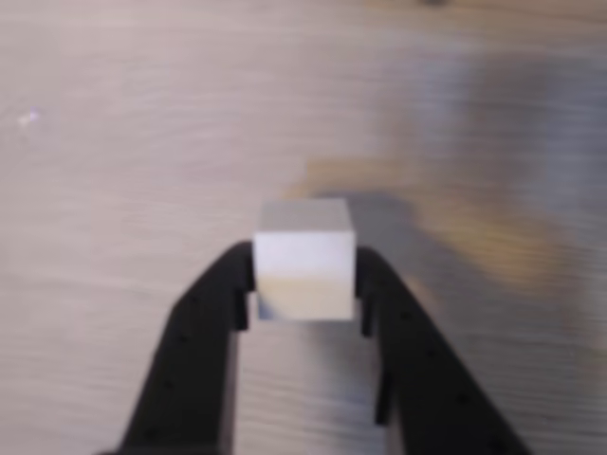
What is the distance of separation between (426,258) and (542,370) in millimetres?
82

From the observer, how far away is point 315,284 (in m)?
0.113

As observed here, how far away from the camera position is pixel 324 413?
6.81 inches

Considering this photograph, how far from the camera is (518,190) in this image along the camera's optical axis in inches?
5.77

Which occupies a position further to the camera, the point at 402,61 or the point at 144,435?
the point at 402,61

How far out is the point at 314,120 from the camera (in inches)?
6.04

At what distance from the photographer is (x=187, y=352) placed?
3.15 inches

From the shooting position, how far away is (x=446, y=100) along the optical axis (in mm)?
145

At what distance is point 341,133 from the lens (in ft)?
0.501

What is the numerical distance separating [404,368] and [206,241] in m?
0.106

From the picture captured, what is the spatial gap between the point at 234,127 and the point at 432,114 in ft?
0.238

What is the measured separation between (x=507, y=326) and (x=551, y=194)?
56 mm

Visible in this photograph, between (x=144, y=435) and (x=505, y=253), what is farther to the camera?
(x=505, y=253)

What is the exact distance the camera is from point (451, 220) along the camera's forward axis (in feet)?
0.500

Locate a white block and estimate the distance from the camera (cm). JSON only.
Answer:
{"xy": [303, 261], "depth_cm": 11.1}

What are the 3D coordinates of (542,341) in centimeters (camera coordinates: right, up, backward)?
(10.7, -5.5, -15.5)

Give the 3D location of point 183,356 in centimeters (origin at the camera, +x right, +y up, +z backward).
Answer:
(-2.2, -2.8, -7.9)

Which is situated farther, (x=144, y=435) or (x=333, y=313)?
(x=333, y=313)
